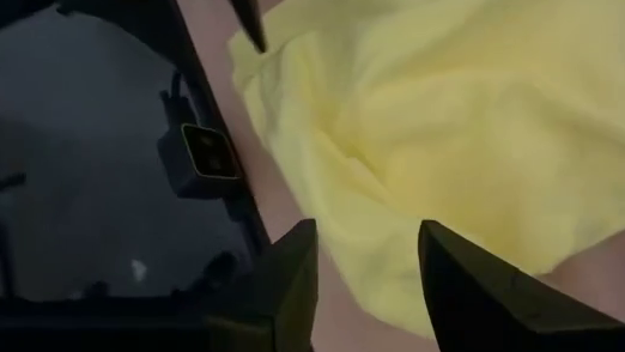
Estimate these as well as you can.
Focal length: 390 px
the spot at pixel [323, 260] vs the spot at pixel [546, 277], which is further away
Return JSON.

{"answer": "spot at pixel [323, 260]"}

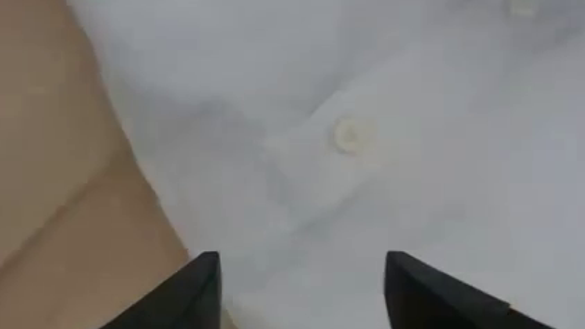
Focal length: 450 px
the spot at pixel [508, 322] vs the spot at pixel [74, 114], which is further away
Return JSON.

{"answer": "spot at pixel [74, 114]"}

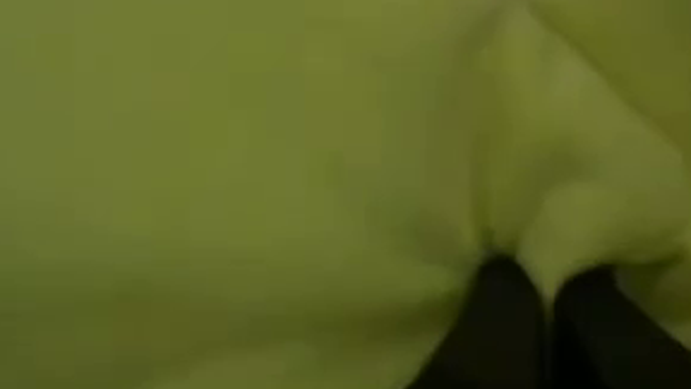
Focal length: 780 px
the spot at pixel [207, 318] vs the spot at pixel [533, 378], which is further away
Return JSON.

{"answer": "spot at pixel [207, 318]"}

